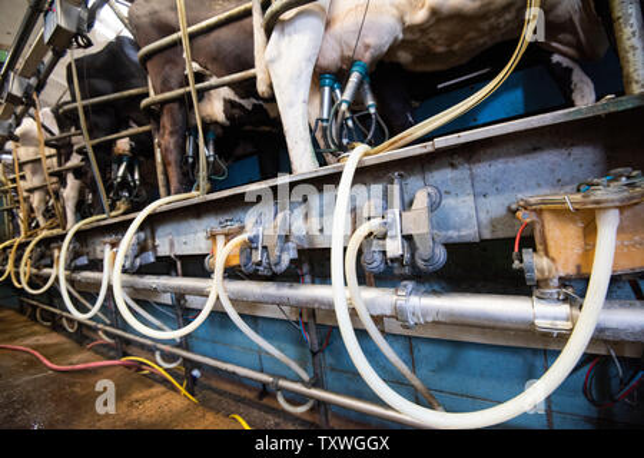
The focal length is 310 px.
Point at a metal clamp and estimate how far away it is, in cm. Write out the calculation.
Position in the image: (408, 305)
Opposite edges: (404, 282), (411, 328)
Size in the image = √((411 − 404)² + (328 − 282)²) = 47 px
Physical size ≈ 11.3 cm
Depth = focal length × physical size / size in the image = 310 × 11.3 / 47 = 74.5 cm
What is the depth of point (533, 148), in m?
0.713
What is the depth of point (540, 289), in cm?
67.0
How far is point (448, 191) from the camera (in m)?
0.798
